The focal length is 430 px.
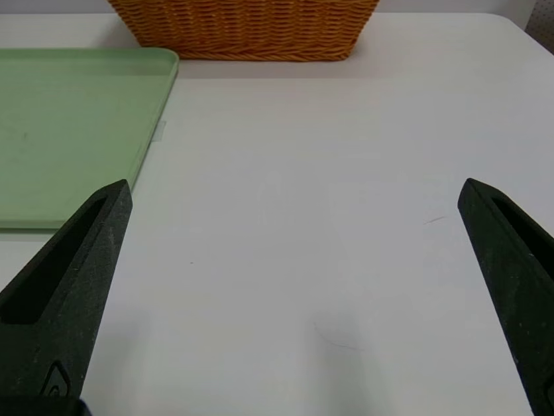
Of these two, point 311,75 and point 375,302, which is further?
point 311,75

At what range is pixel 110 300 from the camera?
22.5cm

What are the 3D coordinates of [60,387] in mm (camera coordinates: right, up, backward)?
(-38, -32, -74)

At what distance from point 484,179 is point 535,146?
0.227 feet

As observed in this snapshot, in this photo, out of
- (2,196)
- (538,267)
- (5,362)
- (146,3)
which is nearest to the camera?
(5,362)

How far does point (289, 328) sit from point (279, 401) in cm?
3.8

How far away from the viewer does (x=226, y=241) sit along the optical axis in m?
0.259

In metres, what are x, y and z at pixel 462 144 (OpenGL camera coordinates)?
(0.144, 0.049, -0.343)

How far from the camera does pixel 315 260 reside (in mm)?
249

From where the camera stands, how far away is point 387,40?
50.6 cm

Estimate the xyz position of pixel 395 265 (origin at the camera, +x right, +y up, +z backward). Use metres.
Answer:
(0.067, -0.033, -0.248)

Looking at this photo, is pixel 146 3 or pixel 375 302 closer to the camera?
pixel 375 302

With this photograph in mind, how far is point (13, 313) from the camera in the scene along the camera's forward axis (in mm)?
75

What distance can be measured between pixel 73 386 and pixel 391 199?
245 mm

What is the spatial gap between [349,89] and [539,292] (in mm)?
351

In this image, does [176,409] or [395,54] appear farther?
[395,54]

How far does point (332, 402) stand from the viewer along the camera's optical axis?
0.615ft

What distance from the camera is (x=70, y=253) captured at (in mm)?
89

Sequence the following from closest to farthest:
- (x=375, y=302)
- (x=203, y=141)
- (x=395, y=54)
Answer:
(x=375, y=302) < (x=203, y=141) < (x=395, y=54)

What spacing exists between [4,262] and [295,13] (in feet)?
1.066

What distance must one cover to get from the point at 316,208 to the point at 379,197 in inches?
1.77

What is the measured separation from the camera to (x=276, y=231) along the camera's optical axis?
10.46 inches

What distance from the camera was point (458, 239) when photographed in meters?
0.264
